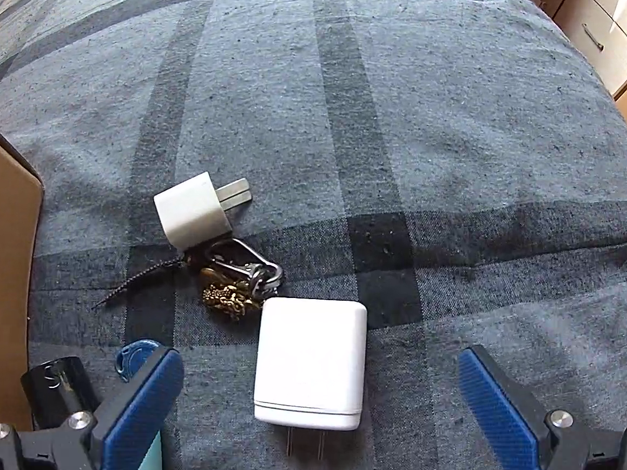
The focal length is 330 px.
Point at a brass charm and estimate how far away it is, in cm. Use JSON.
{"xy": [233, 287], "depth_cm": 14.2}
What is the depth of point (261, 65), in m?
0.191
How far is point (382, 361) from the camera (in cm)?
13.6
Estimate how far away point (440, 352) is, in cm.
13.5
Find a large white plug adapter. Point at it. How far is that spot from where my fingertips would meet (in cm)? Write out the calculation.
Where the fingertips would meet: pixel (325, 344), depth ≈ 12.9 cm
Large white plug adapter: pixel (308, 371), depth ≈ 11.8 cm
Ahead = object depth − fingertip depth = 11.8 − 12.9 = -1.1 cm
Right of the fingertips ≈ -0.6 cm
Down from the fingertips ≈ 0.7 cm
Total distance = √(ahead² + right² + down²) = √((-1.1)² + (-0.6)² + 0.7²) = 1.4 cm
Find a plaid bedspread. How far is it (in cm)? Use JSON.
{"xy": [383, 120], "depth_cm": 17.5}
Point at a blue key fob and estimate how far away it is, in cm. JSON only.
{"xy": [133, 355], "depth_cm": 13.3}
